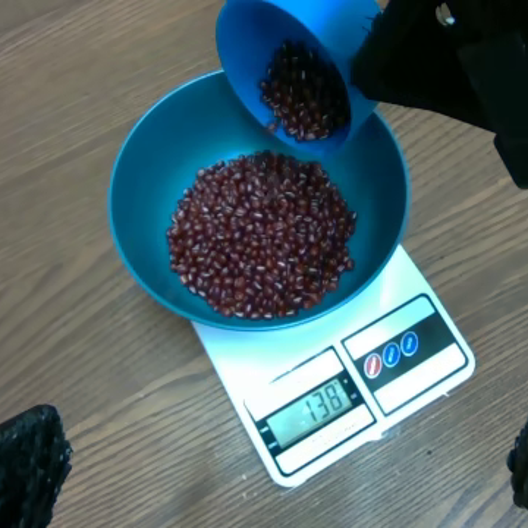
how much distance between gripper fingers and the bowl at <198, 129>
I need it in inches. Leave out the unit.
10.2

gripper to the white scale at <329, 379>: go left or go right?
right

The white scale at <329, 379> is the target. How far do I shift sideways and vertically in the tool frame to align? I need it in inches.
0.8 right, 5.1 down

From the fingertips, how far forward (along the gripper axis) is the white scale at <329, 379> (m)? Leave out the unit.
0.173

